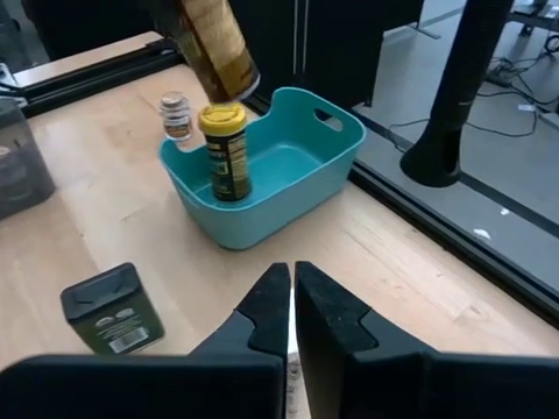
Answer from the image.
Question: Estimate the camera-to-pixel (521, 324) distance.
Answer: 13.5 inches

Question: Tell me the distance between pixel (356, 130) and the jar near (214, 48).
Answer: 7.8 inches

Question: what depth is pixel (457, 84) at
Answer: 56.6 inches

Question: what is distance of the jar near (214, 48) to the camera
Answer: 11.2 inches

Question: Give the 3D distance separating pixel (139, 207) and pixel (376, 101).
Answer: 80.1 inches

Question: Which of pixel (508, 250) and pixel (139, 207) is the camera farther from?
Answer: pixel (508, 250)

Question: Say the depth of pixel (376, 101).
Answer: 88.0 inches

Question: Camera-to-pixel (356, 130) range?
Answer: 16.7 inches

